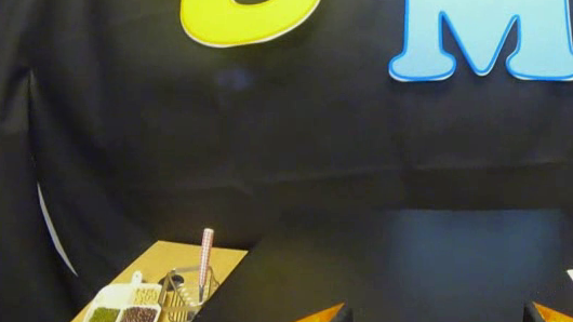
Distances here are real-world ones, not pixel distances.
From the spot at (x=173, y=170) to the spot at (x=340, y=58) it is 417 mm.
Comparing how far the spot at (x=340, y=58) and the spot at (x=295, y=311) are from the camera, the farther is the spot at (x=340, y=58).
The distance from the camera to the spot at (x=399, y=57) is 522 mm.
The range from the camera to the spot at (x=278, y=313) is 232 mm.
